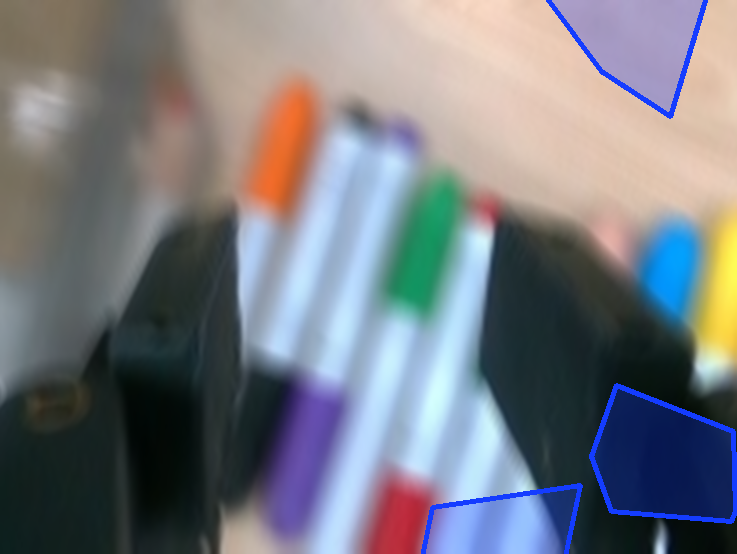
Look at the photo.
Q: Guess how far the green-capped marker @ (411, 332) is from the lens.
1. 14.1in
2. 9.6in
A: 2
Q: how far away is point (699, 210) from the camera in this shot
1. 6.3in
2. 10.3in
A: 2
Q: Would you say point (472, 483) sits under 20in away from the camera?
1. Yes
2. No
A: 1
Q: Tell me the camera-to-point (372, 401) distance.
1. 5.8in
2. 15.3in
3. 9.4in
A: 3
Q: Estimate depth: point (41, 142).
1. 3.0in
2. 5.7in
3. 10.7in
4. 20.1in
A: 3
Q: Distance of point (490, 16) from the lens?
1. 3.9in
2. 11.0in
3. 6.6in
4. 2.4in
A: 2
